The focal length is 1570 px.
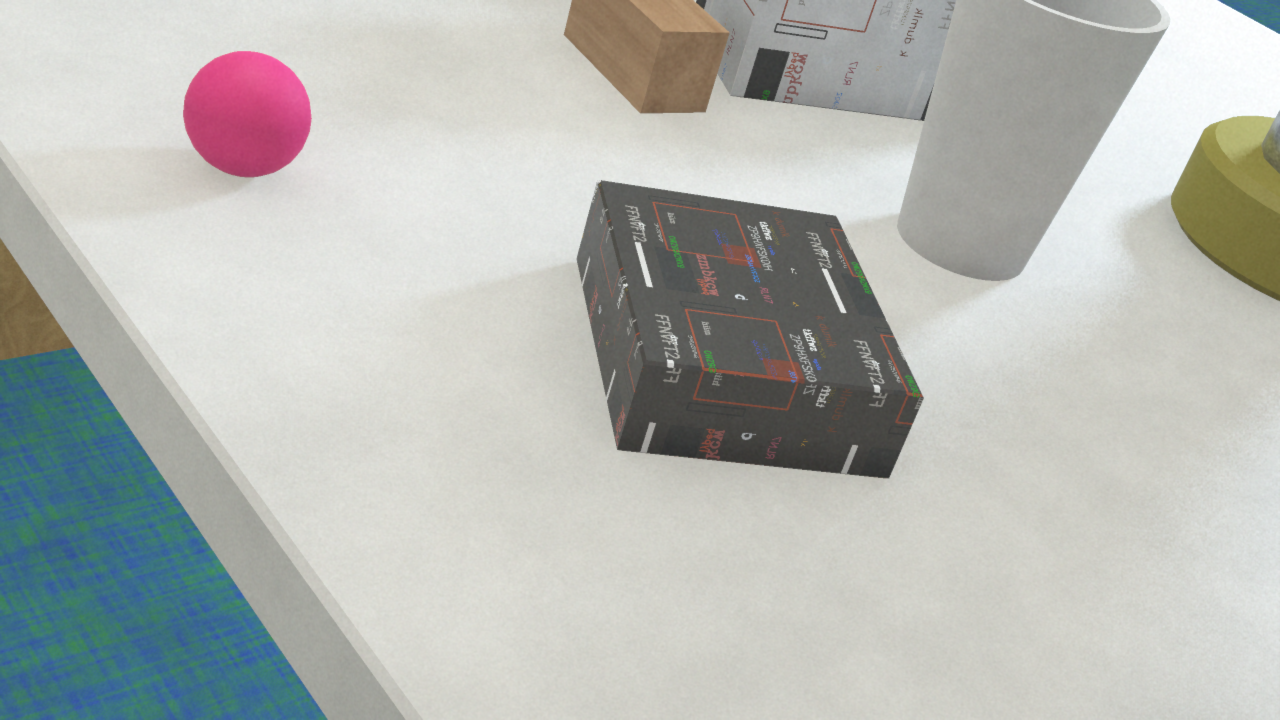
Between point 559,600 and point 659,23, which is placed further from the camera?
point 659,23

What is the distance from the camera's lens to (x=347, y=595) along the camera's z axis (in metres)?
0.336

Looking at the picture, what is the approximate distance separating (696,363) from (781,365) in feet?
0.078

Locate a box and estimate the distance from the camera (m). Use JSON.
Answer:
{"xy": [740, 334], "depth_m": 0.408}

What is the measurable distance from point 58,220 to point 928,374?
25.2 centimetres

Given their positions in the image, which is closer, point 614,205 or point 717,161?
point 614,205

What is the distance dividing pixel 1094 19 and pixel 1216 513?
6.91 inches

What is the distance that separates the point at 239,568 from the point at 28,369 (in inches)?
42.76

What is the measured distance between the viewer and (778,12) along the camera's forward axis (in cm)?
58.7

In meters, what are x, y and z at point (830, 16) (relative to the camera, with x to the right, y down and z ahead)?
(0.072, -0.130, 0.593)

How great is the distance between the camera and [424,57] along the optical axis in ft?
1.854

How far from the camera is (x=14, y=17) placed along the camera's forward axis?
0.512 meters

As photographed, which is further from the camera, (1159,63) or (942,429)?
(1159,63)

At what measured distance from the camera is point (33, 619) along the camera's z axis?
3.728ft

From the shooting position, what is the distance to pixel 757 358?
1.313ft

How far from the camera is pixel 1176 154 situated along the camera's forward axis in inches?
26.48

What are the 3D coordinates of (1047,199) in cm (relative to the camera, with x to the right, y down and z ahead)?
(13.3, -5.2, 51.4)

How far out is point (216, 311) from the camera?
0.408 meters
